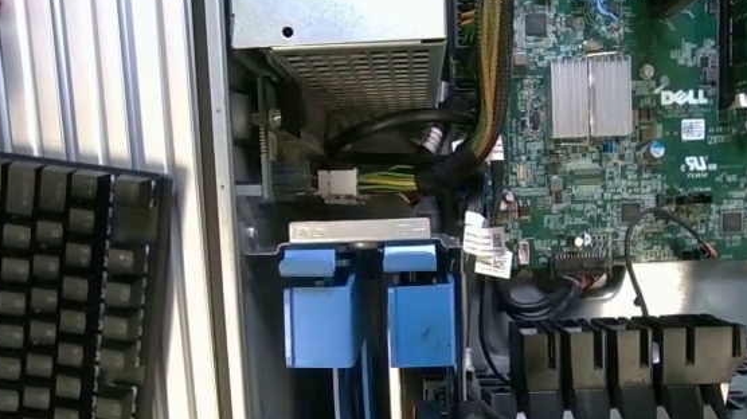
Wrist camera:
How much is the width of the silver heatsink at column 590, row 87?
4.4cm.
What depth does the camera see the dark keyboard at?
29.7cm.
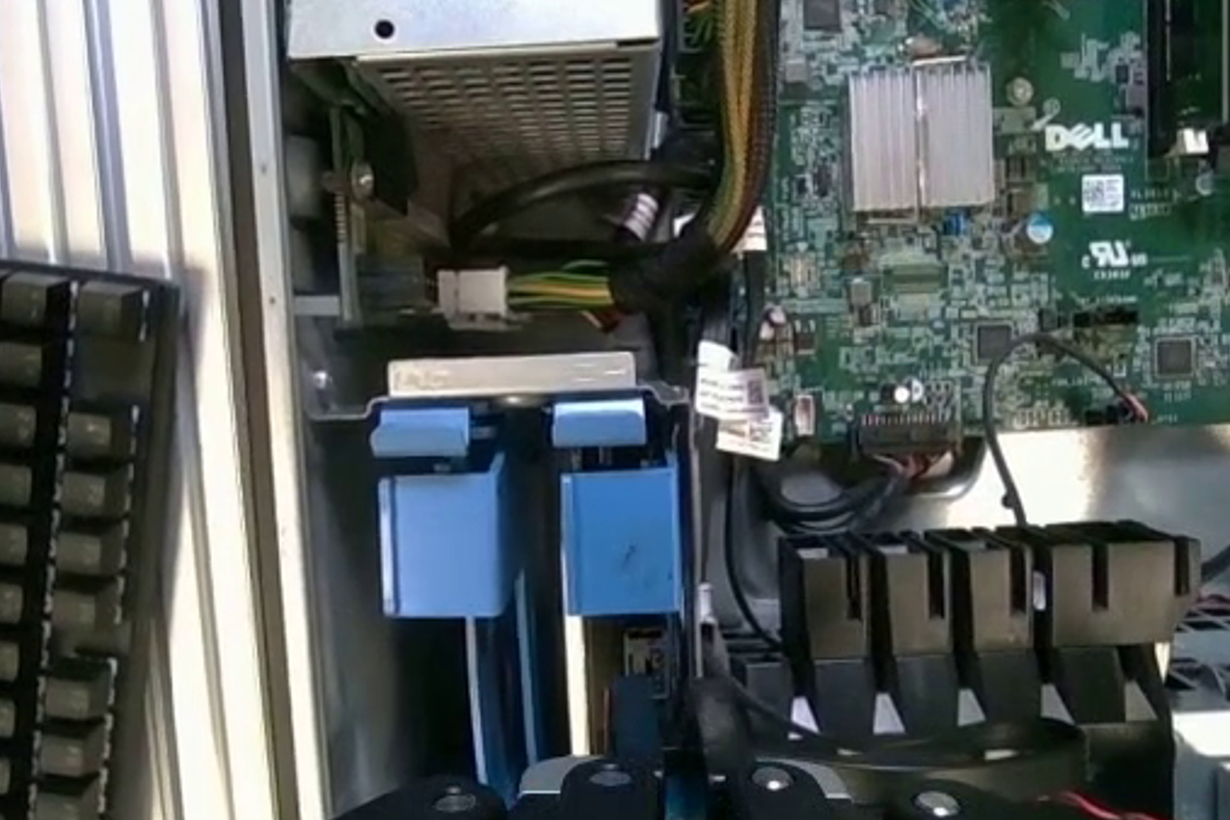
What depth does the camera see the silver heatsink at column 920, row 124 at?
29.4cm.
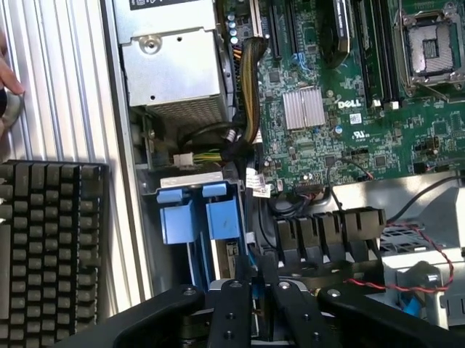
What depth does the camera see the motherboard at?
33.4cm.
